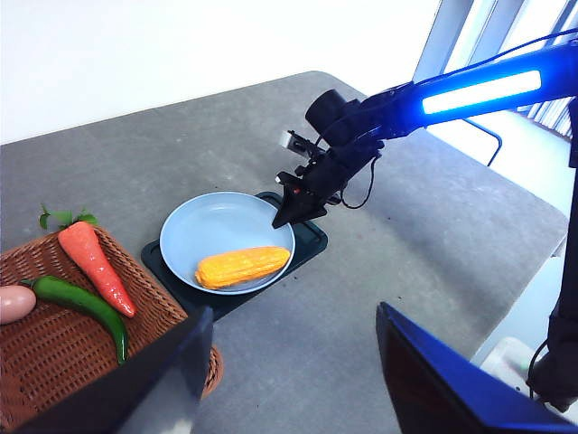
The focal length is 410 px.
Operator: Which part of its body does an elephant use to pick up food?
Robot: Its trunk
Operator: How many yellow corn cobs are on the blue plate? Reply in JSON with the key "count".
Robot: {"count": 1}
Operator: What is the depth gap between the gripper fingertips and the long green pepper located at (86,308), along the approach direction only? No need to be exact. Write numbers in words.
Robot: thirty-two centimetres
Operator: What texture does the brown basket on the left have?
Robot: The brown basket has a woven texture.
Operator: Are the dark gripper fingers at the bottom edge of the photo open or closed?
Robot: Open, with a gap between them
